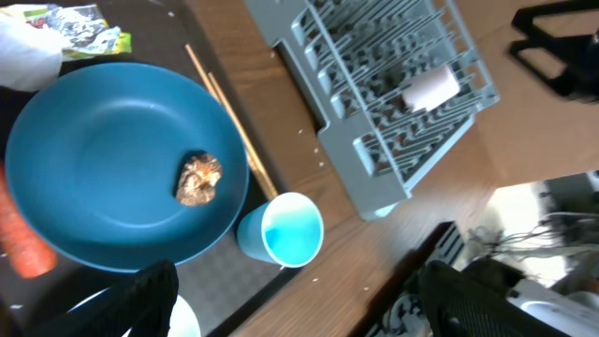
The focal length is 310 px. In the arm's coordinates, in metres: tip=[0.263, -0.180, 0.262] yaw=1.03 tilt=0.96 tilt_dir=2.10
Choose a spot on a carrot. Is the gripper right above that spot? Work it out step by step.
Carrot: pixel (32, 256)
Where the gripper would land: (146, 274)
Offset right in the image: about -0.089 m
Offset up in the image: about 0.012 m
Image right, in the arm's axes = (cos(yaw), sin(yaw)) = (cos(1.03), sin(1.03)) = (0.515, 0.857)
Image up, in the arm's axes = (-sin(yaw), cos(yaw)) = (-0.857, 0.515)
Move = offset right * image right + offset up * image up = -0.089 * (0.515, 0.857) + 0.012 * (-0.857, 0.515) = (-0.056, -0.070) m
New position = tip + move = (0.263, -0.180) + (-0.056, -0.070) = (0.207, -0.250) m
Length of the move = sqrt((-0.056)^2 + (-0.070)^2) = 0.090 m
Lined up (within 0.02 m)? 0.090 >= 0.02, so no
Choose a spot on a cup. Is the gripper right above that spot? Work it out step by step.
Cup: pixel (282, 228)
Where the gripper would land: (146, 274)
Offset right in the image: about 0.140 m
Offset up in the image: about 0.056 m
Image right, in the arm's axes = (cos(yaw), sin(yaw)) = (cos(1.03), sin(1.03)) = (0.515, 0.857)
Image up, in the arm's axes = (-sin(yaw), cos(yaw)) = (-0.857, 0.515)
Move = offset right * image right + offset up * image up = 0.140 * (0.515, 0.857) + 0.056 * (-0.857, 0.515) = (0.024, 0.149) m
New position = tip + move = (0.263, -0.180) + (0.024, 0.149) = (0.287, -0.031) m
Length of the move = sqrt(0.024^2 + 0.149^2) = 0.151 m
Lined up (within 0.02 m)? 0.151 >= 0.02, so no
